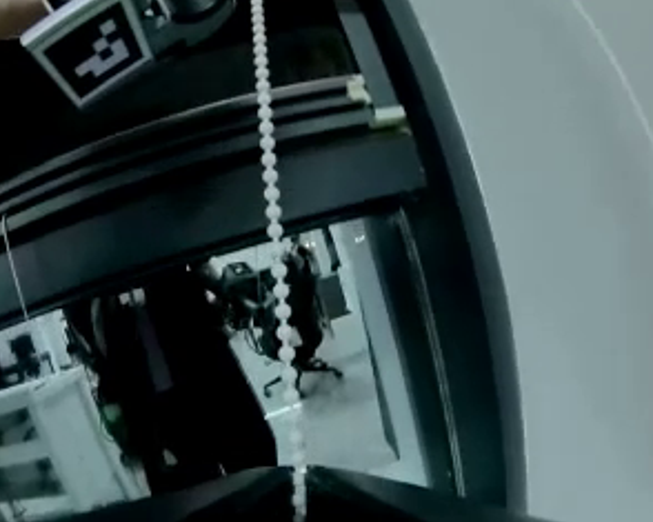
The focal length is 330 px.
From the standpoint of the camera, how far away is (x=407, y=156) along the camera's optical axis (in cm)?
35.8

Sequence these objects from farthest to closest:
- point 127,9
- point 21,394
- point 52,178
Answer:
1. point 21,394
2. point 52,178
3. point 127,9

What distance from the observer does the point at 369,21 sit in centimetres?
33.8

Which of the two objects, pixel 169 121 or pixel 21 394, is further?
pixel 21 394

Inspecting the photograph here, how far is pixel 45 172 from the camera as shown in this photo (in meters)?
0.28

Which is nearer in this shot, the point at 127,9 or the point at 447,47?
the point at 127,9

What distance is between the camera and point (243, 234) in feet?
1.06

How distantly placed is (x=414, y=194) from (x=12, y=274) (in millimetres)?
446

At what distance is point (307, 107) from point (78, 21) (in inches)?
9.44

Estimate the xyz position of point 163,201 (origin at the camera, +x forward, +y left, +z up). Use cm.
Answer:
(30.5, 15.8, 6.2)

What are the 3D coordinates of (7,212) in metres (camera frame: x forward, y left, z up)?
(0.262, 0.326, 0.062)

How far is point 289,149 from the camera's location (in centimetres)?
33.3

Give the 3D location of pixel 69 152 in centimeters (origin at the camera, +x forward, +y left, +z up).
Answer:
(28.4, 25.7, 11.9)

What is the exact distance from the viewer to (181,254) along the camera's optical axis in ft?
1.02

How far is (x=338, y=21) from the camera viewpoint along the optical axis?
340mm

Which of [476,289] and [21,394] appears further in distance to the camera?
[21,394]

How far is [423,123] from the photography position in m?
0.33

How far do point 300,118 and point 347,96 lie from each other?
5.7 centimetres

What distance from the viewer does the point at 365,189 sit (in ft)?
1.14

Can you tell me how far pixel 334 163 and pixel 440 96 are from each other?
0.13 meters

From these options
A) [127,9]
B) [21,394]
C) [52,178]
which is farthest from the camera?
[21,394]

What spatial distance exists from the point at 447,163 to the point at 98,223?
1.133ft

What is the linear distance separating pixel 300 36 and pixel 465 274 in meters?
0.31
